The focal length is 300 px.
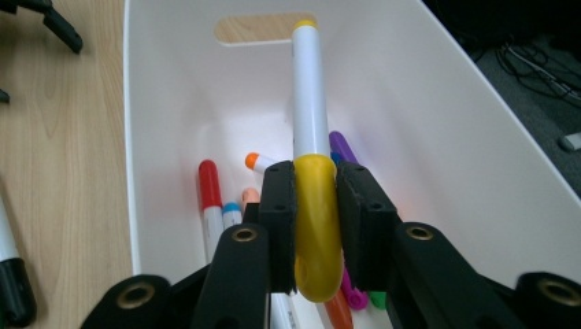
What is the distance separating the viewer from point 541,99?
1.400 meters

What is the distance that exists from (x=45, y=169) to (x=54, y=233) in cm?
6.2

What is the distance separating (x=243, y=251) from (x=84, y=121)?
29.7 centimetres

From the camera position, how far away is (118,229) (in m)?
0.240

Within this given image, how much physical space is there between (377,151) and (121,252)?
0.230 m

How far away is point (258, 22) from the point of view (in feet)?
1.288

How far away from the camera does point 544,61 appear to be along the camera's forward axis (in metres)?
1.544

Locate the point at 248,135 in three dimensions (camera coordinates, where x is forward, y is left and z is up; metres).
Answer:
(0.297, 0.041, 0.029)

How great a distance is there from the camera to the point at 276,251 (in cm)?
7.4

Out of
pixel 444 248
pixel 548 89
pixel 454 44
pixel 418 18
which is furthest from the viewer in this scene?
pixel 548 89

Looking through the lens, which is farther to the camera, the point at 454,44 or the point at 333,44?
the point at 333,44

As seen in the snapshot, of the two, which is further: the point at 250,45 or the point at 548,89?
the point at 548,89

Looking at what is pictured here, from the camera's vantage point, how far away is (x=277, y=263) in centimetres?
7.4

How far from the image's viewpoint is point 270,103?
303mm

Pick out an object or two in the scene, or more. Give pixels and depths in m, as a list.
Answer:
- yellow marker (310, 124): 0.114 m

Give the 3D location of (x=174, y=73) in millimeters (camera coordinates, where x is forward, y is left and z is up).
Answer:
(224, 87, 69)

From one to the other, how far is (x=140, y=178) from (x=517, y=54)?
1.971 m

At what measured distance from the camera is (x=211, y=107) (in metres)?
0.282
